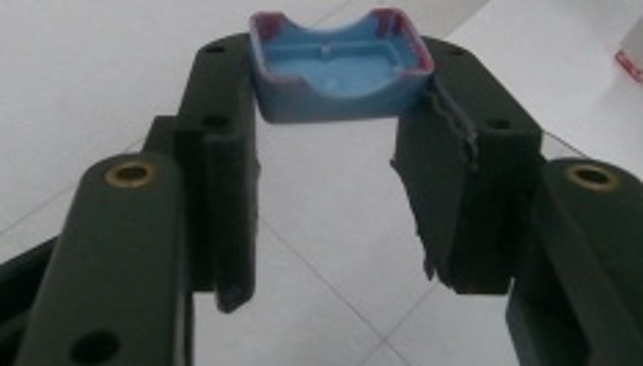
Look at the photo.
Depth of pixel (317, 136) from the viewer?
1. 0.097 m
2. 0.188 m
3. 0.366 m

2. 0.188 m

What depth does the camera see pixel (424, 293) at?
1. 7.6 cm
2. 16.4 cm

2. 16.4 cm

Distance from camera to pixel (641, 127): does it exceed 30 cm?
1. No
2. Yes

1. No

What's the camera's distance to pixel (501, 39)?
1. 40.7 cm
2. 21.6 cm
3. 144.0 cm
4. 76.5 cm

2. 21.6 cm

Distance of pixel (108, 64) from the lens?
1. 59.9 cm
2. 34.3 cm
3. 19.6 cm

3. 19.6 cm

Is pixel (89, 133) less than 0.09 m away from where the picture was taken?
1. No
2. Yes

1. No

